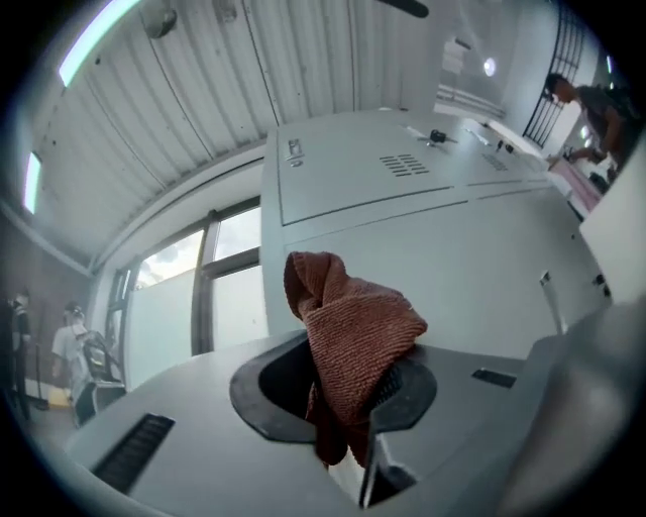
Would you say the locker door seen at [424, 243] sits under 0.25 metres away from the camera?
Yes
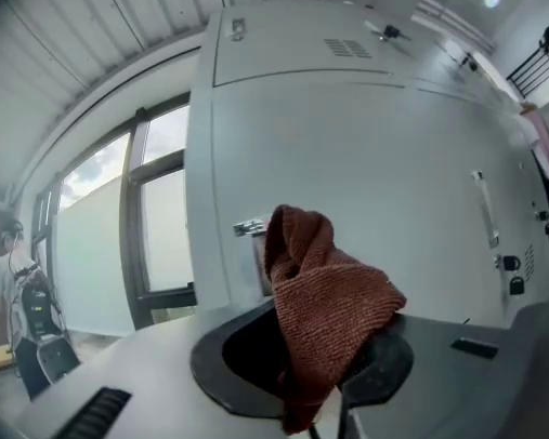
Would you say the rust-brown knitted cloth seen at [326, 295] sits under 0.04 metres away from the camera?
No
